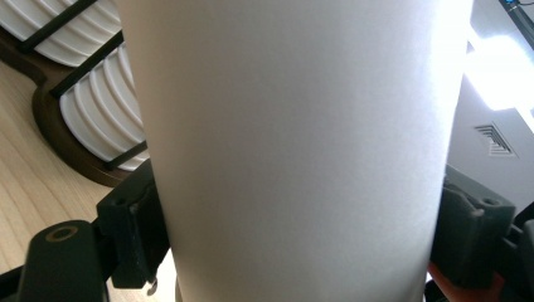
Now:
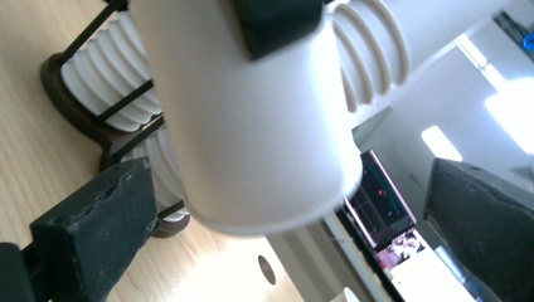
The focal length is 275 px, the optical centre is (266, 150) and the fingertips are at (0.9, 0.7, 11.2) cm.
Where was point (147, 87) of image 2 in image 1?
[87, 4]
